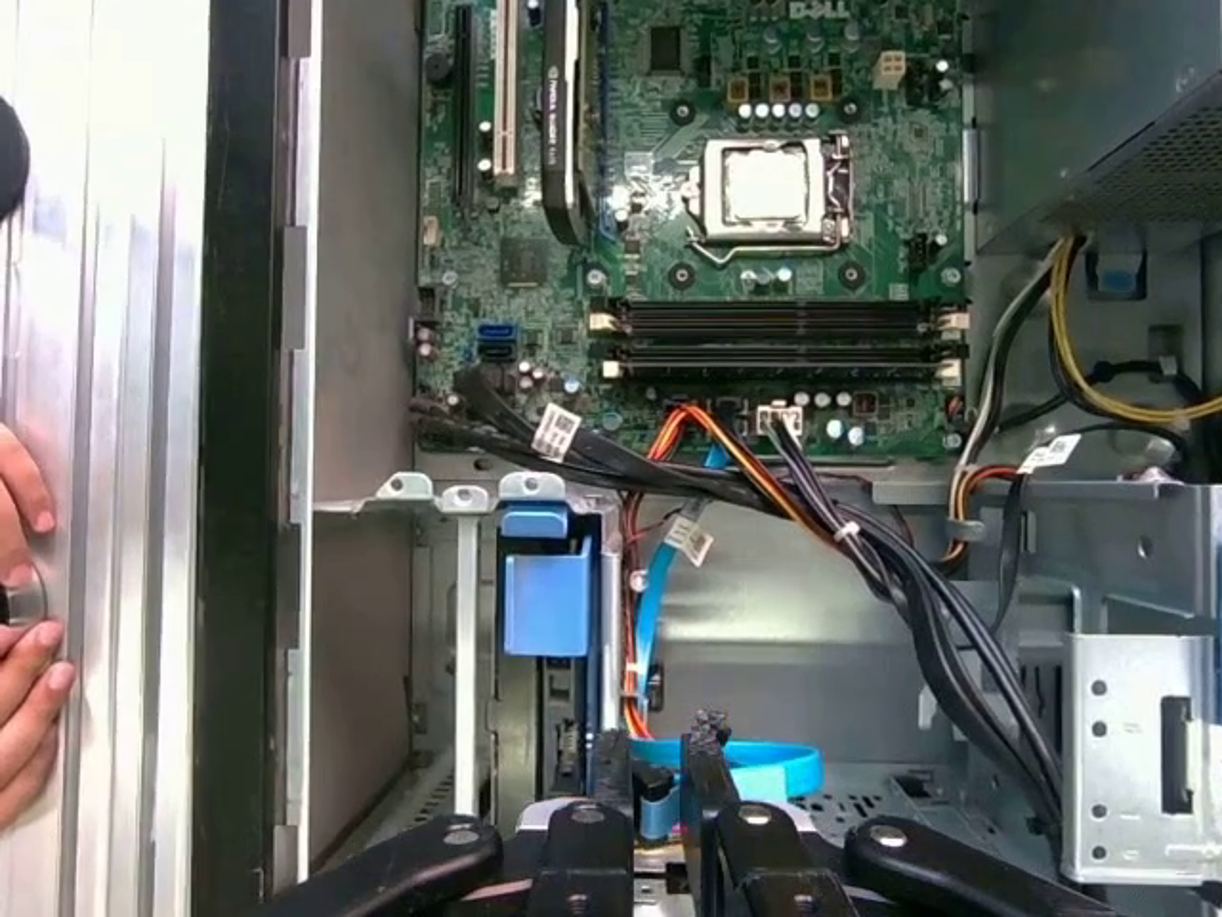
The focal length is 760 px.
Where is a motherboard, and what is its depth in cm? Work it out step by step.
Location: (690, 199)
Endpoints: (421, 230), (963, 230)
Apparent size = 963 − 421 = 542 px
True size ≈ 24.2 cm
Distance = focal length × true size ÷ apparent size = 760 × 24.2 ÷ 542 = 33.9 cm
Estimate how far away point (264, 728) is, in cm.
18.5
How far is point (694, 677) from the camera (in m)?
0.35
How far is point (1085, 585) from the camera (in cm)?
23.7
